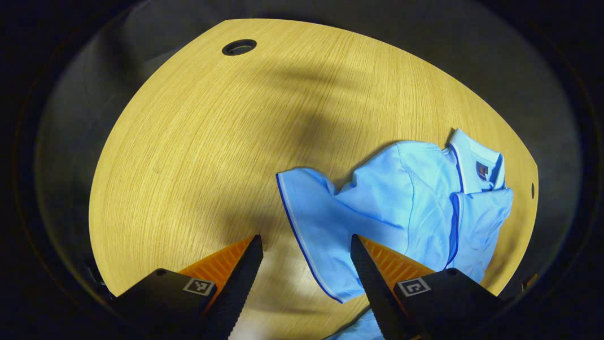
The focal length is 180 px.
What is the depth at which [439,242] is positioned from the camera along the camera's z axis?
0.148 m

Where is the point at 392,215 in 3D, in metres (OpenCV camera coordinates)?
(0.086, 0.050, 0.152)

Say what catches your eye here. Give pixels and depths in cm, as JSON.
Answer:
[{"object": "wooden table", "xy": [200, 150], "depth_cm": 17.4}, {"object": "light blue polo shirt", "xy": [403, 206], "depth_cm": 15.5}]

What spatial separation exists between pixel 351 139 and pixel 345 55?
0.535 ft

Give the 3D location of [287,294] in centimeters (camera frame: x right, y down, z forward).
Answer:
(-1.6, 14.1, 14.0)

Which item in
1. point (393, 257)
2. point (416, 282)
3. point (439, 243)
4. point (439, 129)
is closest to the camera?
point (416, 282)

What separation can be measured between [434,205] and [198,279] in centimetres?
22.1

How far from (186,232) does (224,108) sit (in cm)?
16.3

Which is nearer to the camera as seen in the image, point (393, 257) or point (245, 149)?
point (393, 257)

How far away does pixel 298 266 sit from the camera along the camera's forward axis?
0.147 meters

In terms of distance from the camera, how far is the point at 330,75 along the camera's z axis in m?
0.203

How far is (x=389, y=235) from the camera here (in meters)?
0.145

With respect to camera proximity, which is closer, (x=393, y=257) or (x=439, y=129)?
(x=393, y=257)

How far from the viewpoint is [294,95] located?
19.4 cm

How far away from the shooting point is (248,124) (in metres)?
0.183

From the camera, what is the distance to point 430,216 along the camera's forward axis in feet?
0.510

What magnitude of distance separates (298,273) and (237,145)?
0.157 m

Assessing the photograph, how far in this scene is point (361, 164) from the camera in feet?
0.571
